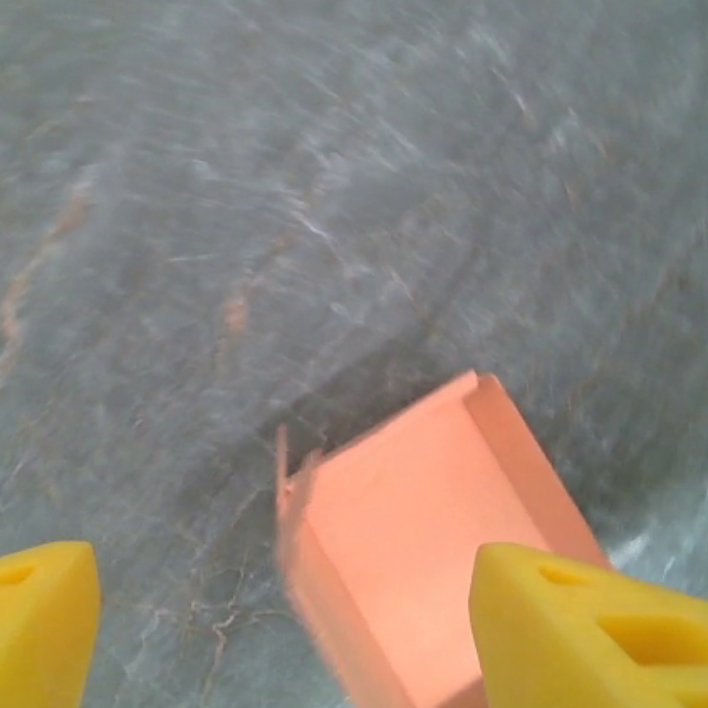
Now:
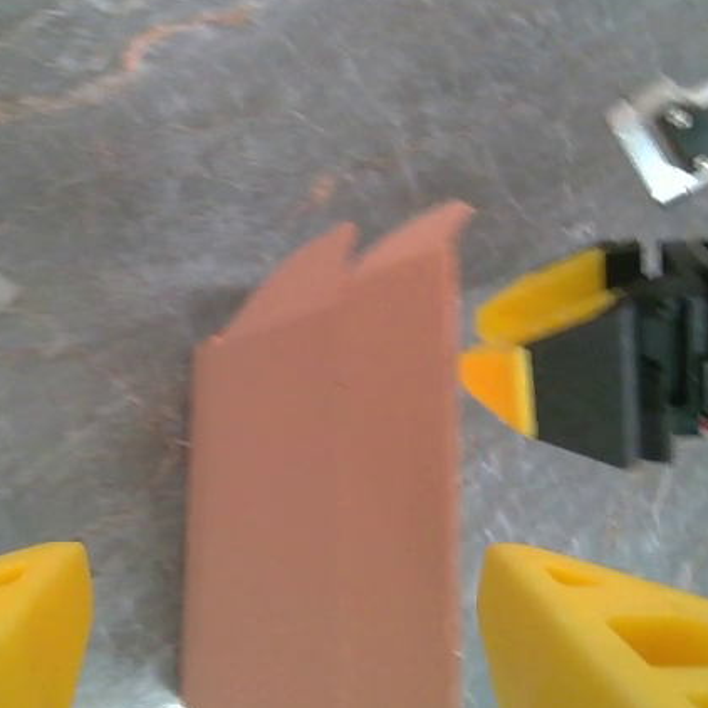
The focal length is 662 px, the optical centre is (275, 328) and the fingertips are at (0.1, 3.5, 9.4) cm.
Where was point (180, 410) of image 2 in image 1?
[207, 599]
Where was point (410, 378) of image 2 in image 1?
out of view
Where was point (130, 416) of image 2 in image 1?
[166, 627]
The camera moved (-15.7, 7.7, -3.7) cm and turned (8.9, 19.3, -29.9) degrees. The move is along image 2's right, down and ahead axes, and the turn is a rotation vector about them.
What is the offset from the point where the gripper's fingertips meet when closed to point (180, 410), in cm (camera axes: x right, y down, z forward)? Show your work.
Match in image 1: (207, 599)
Lens distortion: small
With the camera's turn undone = (207, 599) rotated by (-8.9, -19.3, 29.9) degrees = (-236, 620)
Disparity in x = -236 - 180 = -416 px
Pixels from centre = -236 - 275 = -511 px
Depth = (focal length * move right - pixels from centre * move ahead) / disparity = (662 * (-15.7) - (-511) * (-3.7)) / (-416) = (-10393.4 - 1890.7) / (-416) = -12284.1 / (-416) = 29.5 cm
Right of the camera = (x - centre x) * depth / focal length = (180 - 275) * 29.5 / 662 = -4.2 cm
Down from the camera = (y - centre y) * depth / focal length = (410 - 328) * 29.5 / 662 = 3.7 cm
Offset = (right, down, depth) - fingertips = (-4.2, 3.7, 29.5) - (0.1, 3.5, 9.4) = (-4.3, 0.2, 20.1) cm
Between the fingers? no
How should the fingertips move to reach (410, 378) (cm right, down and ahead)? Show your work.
Match in image 1: out of view, so can't triangulate
Depth: about 14.4 cm
Right of the camera = (x - centre x) * depth / focal length = (410 - 275) * 14.4 / 662 = 2.9 cm
Down from the camera = (y - centre y) * depth / focal length = (378 - 328) * 14.4 / 662 = 1.1 cm
Offset = (right, down, depth) - fingertips = (2.9, 1.1, 14.4) - (0.1, 3.5, 9.4) = (2.8, -2.4, 5.0) cm
Between the fingers? no
